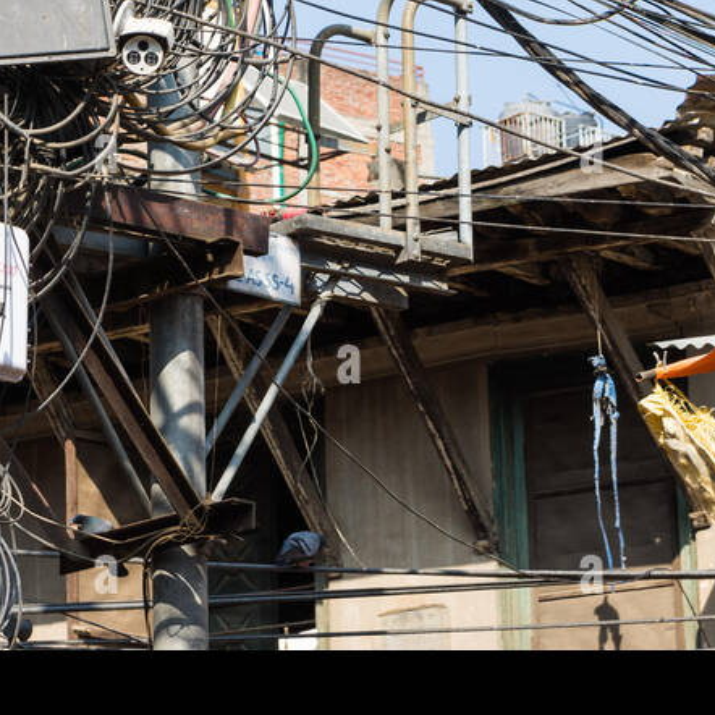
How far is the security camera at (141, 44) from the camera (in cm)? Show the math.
Endpoints: (133, 0), (133, 75)
Actual span ≈ 25.9 cm
Apparent span = 75 - 0 = 75 px
Focal length ≈ 2480 px
Distance = focal length * actual span / apparent span = 2480 * 25.9 / 75 = 856.4 cm
